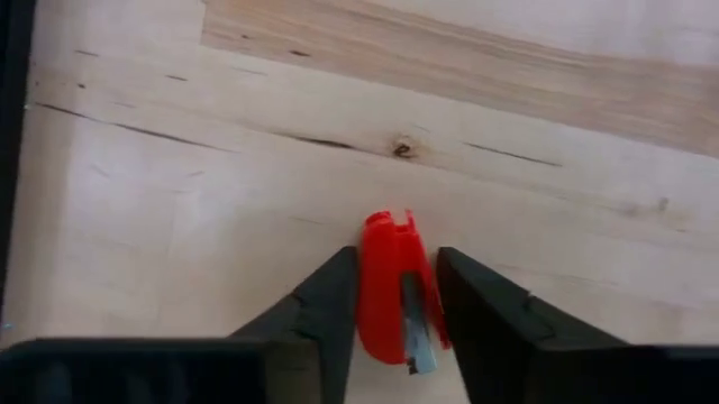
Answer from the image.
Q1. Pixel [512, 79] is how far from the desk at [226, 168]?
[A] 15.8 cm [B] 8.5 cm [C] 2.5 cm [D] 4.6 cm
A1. [B]

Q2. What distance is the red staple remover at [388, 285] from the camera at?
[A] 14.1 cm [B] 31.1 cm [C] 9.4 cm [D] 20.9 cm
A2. [C]

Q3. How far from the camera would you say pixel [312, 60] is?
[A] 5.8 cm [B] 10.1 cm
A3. [B]

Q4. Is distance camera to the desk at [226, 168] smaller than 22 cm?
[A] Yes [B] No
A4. [A]

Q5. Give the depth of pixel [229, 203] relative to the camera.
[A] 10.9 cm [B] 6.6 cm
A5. [A]

